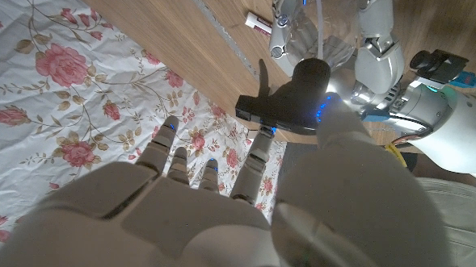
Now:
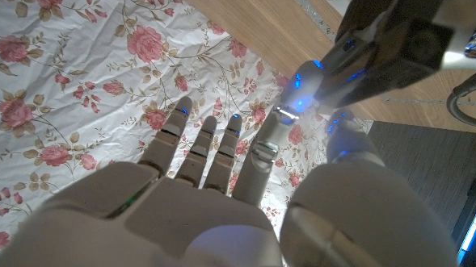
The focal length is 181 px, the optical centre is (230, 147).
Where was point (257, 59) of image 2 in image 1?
[193, 90]
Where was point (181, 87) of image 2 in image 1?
[112, 115]
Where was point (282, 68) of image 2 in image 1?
[216, 100]
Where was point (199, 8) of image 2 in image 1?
[132, 36]
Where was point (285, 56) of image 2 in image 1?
[219, 89]
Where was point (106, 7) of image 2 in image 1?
[1, 16]
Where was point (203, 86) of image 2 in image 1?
[139, 114]
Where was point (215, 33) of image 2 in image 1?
[150, 62]
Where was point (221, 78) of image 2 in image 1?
[158, 107]
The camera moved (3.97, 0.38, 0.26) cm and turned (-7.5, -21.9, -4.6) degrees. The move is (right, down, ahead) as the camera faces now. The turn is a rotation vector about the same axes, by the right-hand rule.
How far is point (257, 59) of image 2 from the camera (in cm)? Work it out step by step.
In image 1: (193, 90)
Lens distortion: small, but non-square pixels can throw off triangulation
Estimated depth ≈ 60.1 cm
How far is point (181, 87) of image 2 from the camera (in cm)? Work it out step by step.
In image 1: (112, 115)
Lens distortion: small
With the camera's turn undone = (112, 115) rotated by (7.5, 21.9, 4.6) degrees = (195, 90)
Disparity in x = 195 − 181 = 14 px
Pixels from centre = 195 − 230 = -35 px
Depth = (focal length × move right − pixels from centre × move ahead) ÷ disparity = (181 × 3.97 − (-35) × 0.26) ÷ 14 = (718.57 − (-9.1)) ÷ 14 = 727.67 ÷ 14 = 52.0 cm
